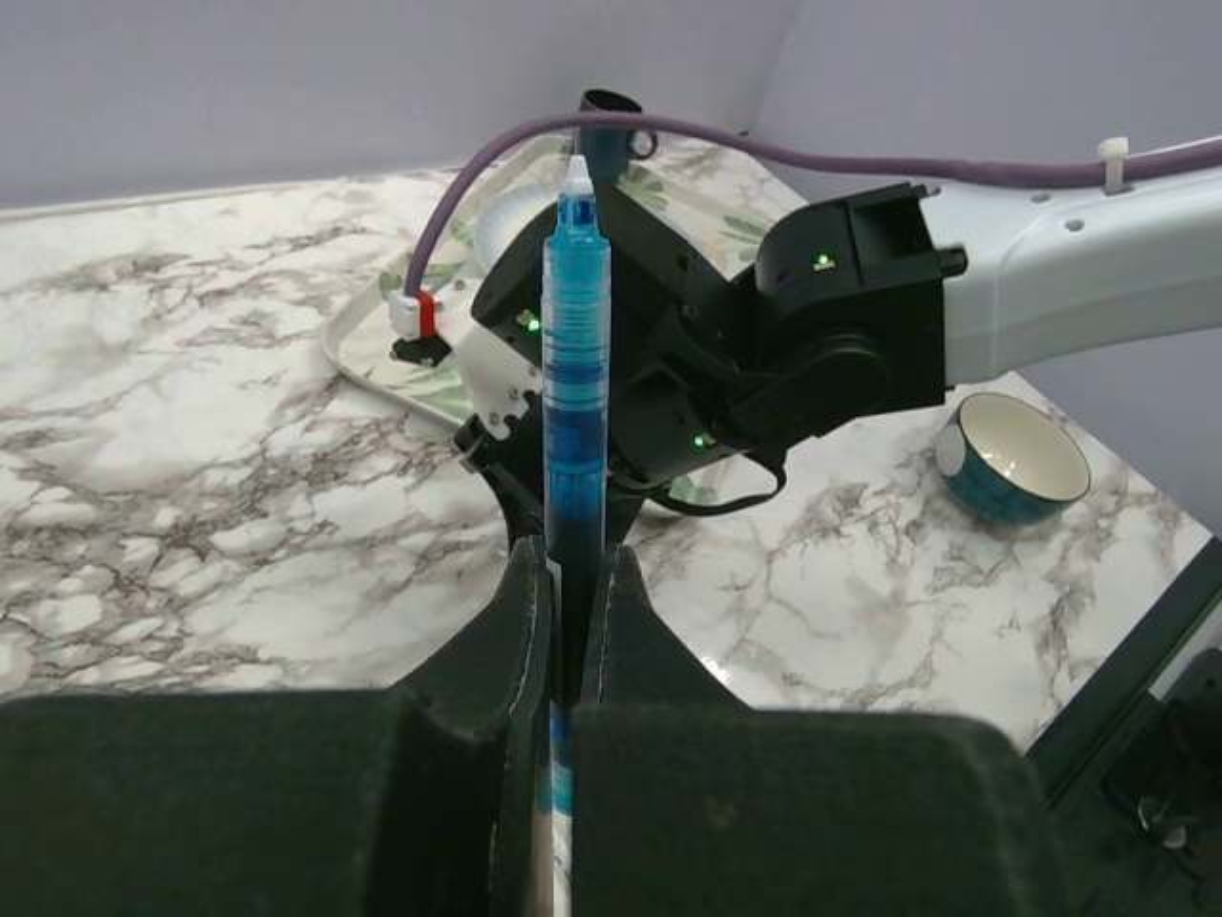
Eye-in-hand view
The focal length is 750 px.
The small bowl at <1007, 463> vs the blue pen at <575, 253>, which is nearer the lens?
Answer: The blue pen is the nearer one.
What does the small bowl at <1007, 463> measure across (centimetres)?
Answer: Maybe 10.9 cm.
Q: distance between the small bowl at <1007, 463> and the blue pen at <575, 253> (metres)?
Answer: About 0.613 m apart.
